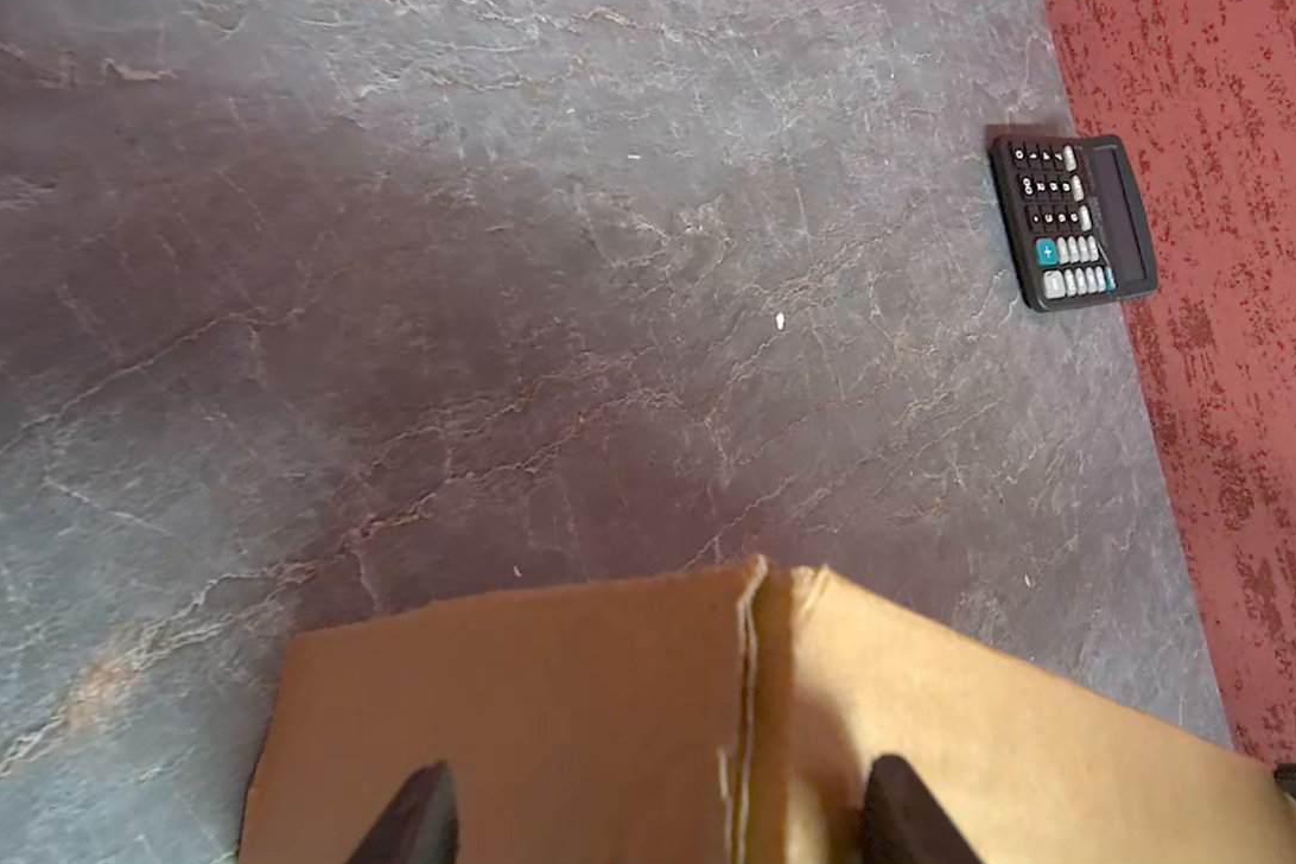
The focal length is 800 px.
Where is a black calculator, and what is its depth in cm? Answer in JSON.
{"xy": [1073, 222], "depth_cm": 57.4}
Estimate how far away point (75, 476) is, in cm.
18.4
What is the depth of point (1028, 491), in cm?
49.1
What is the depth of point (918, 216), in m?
0.474
